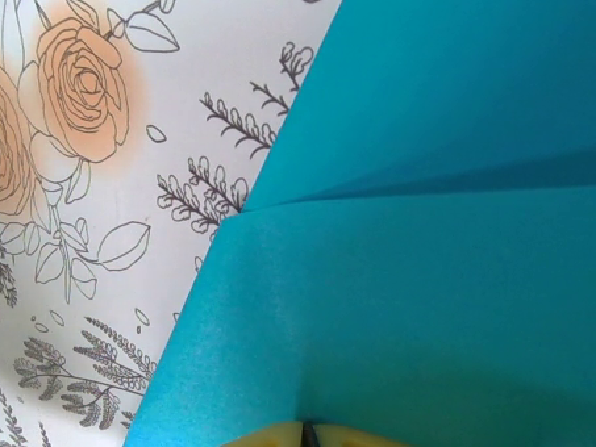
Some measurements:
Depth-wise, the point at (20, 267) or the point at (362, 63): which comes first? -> the point at (362, 63)
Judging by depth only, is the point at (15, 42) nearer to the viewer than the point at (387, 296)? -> nope
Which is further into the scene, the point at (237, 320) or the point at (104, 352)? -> the point at (104, 352)
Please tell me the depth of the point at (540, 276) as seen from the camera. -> ~2.3in
